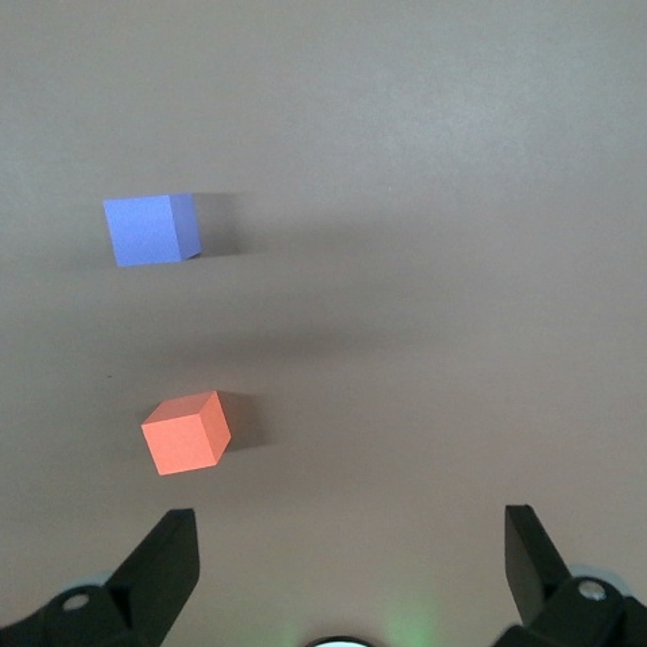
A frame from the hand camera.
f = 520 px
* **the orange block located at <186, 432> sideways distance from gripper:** 7.4 inches to the left
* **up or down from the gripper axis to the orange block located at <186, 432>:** down
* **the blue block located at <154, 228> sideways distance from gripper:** 7.6 inches to the left
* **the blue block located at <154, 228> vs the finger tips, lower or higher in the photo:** higher
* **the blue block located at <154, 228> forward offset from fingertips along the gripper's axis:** 12.5 inches
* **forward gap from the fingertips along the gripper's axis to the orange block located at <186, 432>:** 14.0 inches
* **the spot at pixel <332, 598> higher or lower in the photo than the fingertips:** lower
